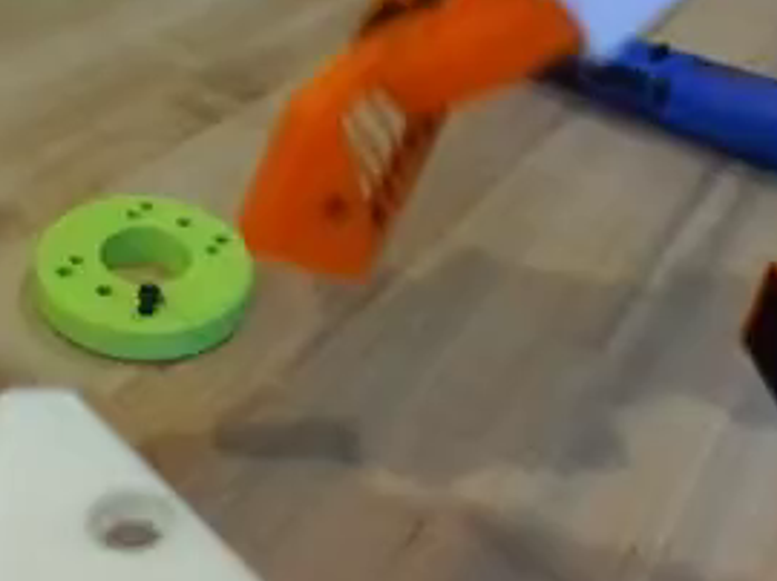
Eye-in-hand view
Q1. Let's figure out how wide the lime-green disc near (105, 280) is.
A1. 86 mm

Q2. farther from camera: the blue screwdriver near (749, 116) or the lime-green disc near (105, 280)?
A2. The blue screwdriver

Q3. Quick check: how far is the lime-green disc near (105, 280) from the blue screwdriver near (749, 116)?
A3. 367 mm

